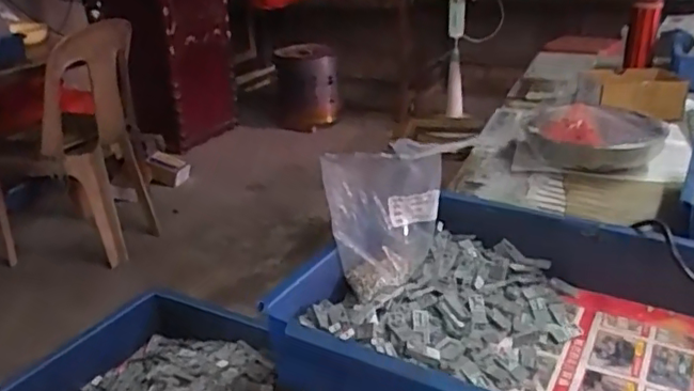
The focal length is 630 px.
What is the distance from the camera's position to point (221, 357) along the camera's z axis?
750 millimetres

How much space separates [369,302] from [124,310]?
42.0 cm

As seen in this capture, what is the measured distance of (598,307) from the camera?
0.603m

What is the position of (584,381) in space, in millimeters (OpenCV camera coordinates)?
(194, 152, 512)

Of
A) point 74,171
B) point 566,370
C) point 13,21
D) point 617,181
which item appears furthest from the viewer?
point 13,21

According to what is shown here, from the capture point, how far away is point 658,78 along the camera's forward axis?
118.4cm

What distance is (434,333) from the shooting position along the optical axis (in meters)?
0.534

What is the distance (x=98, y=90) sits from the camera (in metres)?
1.999

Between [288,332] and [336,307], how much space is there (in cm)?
7.6

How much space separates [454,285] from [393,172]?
0.124 meters

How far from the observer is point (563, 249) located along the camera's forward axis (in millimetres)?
621

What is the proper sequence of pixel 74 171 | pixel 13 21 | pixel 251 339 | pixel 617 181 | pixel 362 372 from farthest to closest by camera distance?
1. pixel 13 21
2. pixel 74 171
3. pixel 617 181
4. pixel 251 339
5. pixel 362 372

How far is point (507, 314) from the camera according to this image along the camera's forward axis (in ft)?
1.927

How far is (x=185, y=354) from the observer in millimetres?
790

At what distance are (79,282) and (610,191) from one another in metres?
1.837

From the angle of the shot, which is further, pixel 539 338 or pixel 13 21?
pixel 13 21

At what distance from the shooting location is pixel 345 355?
0.444 m

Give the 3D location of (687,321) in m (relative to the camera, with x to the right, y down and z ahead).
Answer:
(0.314, 0.116, 0.579)

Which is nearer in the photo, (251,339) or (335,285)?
(335,285)

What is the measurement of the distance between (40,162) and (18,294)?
466mm

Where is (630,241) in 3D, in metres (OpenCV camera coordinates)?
(0.265, 0.043, 0.587)

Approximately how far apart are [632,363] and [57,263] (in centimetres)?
210.3

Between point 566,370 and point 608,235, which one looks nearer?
point 566,370
